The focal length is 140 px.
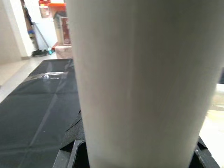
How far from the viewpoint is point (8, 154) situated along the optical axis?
0.252 m

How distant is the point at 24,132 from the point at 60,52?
0.856m

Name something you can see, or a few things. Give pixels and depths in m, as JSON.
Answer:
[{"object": "leg", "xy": [143, 84], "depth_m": 0.046}]

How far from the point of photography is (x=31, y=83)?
0.489 m

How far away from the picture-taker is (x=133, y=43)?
0.042m

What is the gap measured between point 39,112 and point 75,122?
32.0 cm

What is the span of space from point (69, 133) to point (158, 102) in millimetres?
46

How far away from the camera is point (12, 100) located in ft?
1.317

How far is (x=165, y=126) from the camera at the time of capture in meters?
0.052

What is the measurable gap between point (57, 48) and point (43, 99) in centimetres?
74.1

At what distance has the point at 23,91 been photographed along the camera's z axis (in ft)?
1.450

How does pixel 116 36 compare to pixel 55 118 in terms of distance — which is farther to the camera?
pixel 55 118

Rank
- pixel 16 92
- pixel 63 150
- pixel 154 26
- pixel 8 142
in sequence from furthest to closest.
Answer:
1. pixel 16 92
2. pixel 8 142
3. pixel 63 150
4. pixel 154 26

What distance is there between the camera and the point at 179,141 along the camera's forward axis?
5.6cm

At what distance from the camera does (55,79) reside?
511 mm

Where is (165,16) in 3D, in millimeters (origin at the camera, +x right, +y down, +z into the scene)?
(15, -18, 39)

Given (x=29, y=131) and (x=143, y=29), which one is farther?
(x=29, y=131)

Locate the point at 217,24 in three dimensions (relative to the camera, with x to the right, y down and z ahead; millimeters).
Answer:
(30, -17, 40)
